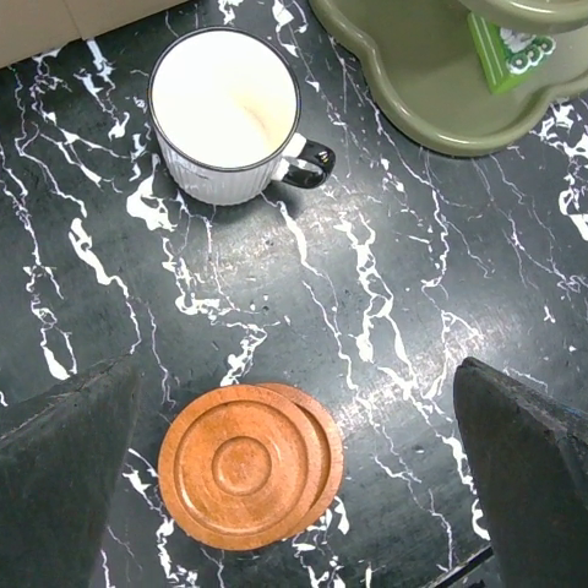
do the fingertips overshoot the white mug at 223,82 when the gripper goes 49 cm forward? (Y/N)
Y
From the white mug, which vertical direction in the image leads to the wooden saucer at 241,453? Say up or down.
down
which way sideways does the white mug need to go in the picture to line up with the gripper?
right
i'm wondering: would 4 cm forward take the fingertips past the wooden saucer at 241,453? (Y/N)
N
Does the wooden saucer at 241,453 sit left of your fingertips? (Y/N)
Y
